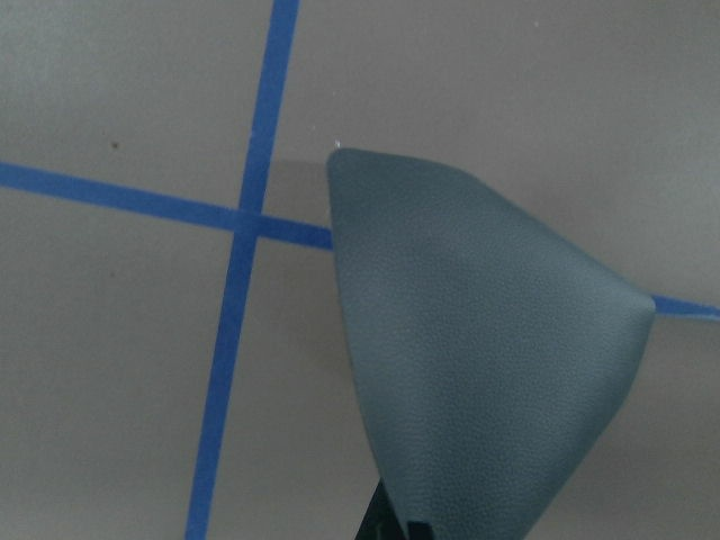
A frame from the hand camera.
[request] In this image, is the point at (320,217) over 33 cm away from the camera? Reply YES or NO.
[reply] NO
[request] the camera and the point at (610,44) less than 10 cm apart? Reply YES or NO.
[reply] NO
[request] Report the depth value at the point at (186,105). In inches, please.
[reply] 8.3 in
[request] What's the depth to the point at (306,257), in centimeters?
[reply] 22.6 cm
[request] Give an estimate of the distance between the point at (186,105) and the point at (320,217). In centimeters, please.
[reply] 7.0 cm
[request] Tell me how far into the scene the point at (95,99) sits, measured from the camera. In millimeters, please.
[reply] 206 mm
